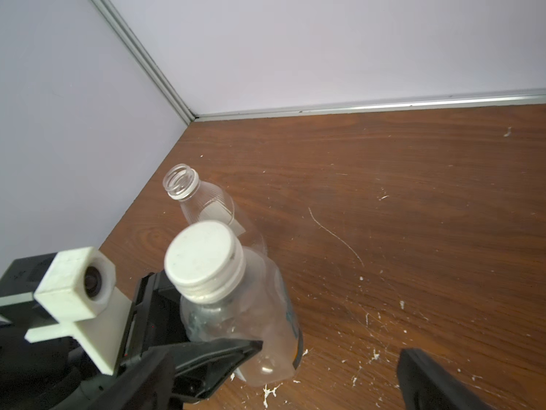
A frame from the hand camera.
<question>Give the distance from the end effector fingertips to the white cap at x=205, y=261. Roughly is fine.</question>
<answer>6 centimetres</answer>
